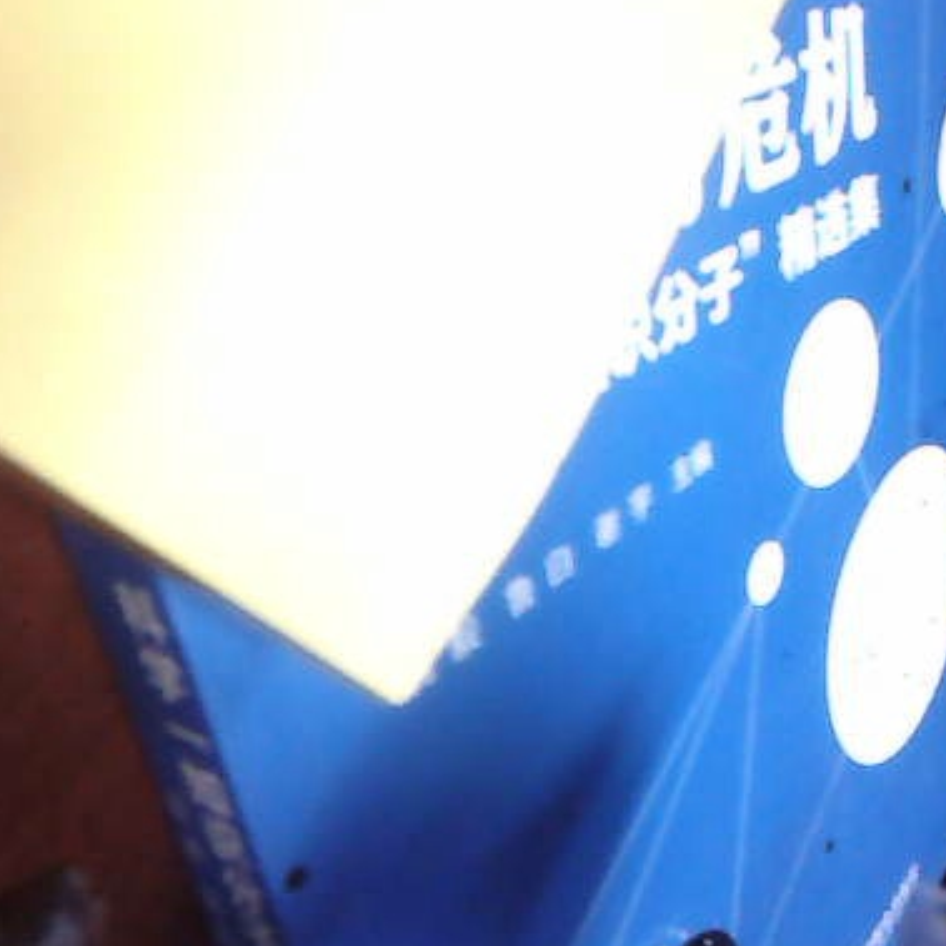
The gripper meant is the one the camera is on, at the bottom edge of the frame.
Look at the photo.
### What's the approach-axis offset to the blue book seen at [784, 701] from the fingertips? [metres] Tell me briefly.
The blue book seen at [784, 701] is 0.067 meters ahead.

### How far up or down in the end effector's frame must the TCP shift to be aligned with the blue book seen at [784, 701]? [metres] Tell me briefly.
You'd move 0.032 meters down.

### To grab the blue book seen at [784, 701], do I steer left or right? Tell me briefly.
For the blue book seen at [784, 701], it's right.

